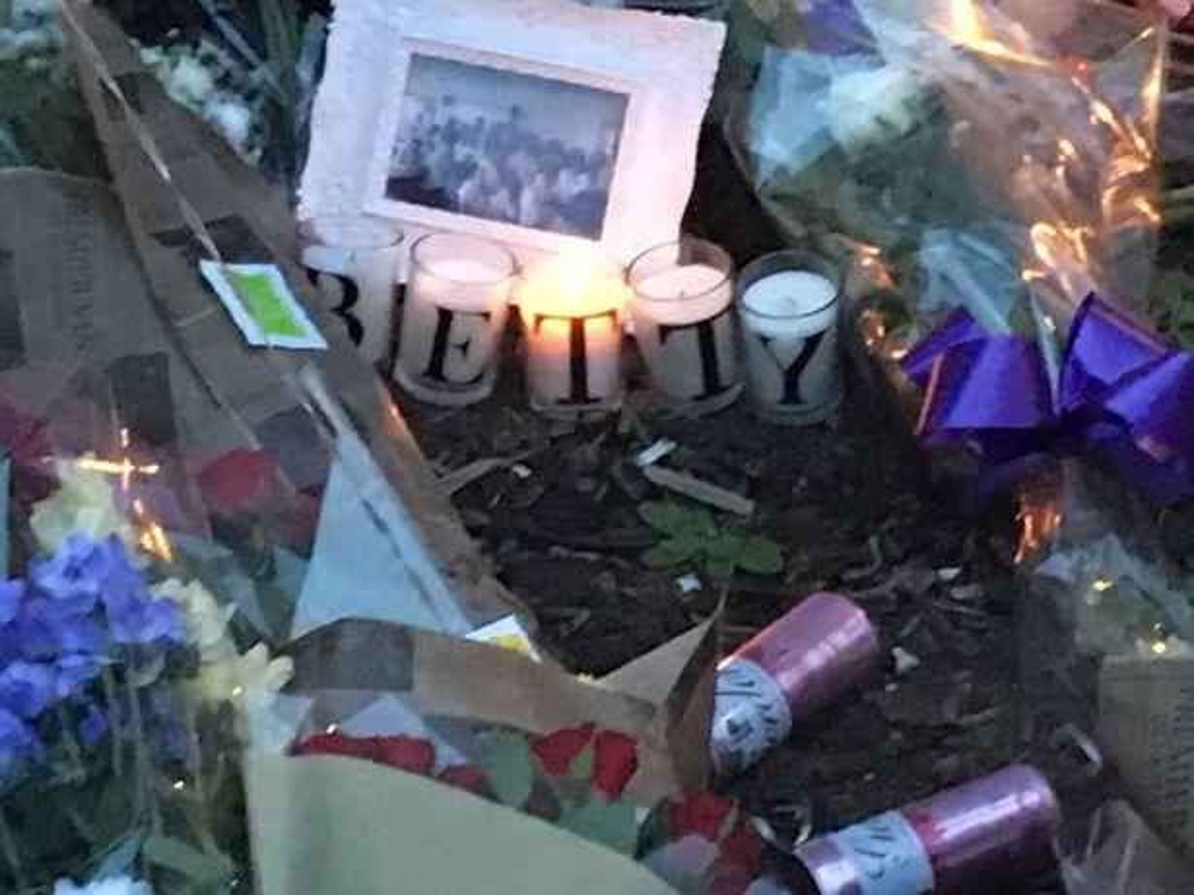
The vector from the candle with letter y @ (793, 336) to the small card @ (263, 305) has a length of 1.1 feet.
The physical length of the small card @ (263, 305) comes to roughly 0.2 feet.
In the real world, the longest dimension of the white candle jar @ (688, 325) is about 0.3 feet.
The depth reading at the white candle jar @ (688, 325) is 5.0 feet.
